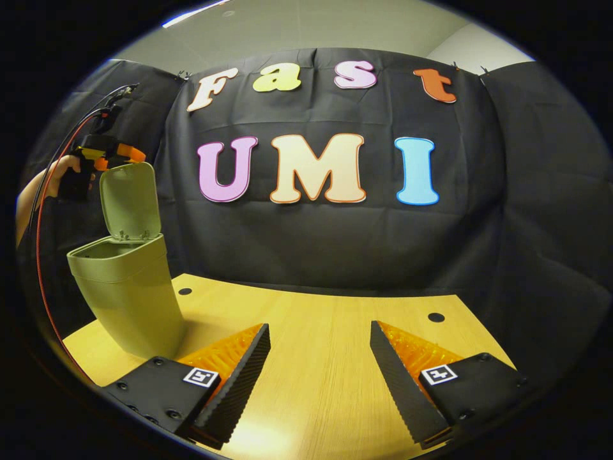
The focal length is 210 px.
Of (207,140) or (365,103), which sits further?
(207,140)

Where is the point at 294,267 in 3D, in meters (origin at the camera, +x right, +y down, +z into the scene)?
(-0.050, 0.168, 0.834)

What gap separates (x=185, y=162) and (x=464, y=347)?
51.45 inches

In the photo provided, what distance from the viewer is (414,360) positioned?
0.254ft

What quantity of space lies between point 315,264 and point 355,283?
18.5 centimetres

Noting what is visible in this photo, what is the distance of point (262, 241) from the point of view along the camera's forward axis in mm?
837

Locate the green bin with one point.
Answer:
(127,300)

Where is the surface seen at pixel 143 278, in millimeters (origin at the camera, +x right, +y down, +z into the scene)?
(-295, 87, 281)

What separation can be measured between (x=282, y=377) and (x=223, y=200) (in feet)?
2.499

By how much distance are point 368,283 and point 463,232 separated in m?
0.475

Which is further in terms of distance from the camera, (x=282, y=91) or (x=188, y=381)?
(x=282, y=91)

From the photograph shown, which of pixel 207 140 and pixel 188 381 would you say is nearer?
pixel 188 381

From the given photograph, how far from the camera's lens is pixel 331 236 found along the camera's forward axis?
78.4 centimetres

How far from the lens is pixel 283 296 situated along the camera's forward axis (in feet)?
2.143

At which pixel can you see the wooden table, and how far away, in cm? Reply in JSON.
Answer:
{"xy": [322, 306], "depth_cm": 58.8}

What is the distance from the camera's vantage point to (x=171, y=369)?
0.194 ft

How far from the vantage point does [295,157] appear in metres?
0.771

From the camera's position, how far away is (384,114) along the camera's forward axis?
697 millimetres

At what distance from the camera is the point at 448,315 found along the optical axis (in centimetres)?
48.2

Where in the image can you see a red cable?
(41, 211)
